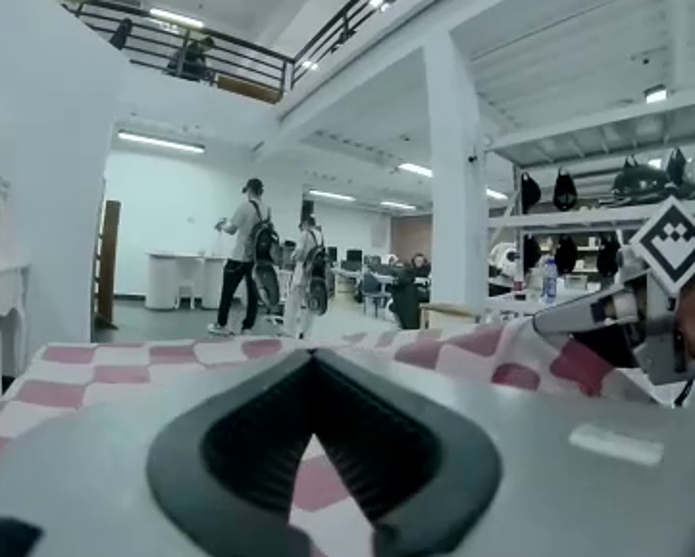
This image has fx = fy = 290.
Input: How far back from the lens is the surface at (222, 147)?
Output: 3.89 metres
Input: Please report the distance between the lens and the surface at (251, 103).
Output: 3.04 metres
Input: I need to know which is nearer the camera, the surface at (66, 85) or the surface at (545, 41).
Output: The surface at (66, 85)
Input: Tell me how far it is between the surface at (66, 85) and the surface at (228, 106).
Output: 2.26 metres
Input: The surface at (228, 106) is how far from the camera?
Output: 2.93 metres
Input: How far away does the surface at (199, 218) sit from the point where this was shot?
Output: 3.84 metres
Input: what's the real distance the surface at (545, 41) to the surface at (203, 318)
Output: 4.38 metres
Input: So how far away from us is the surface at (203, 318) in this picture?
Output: 3.27 metres
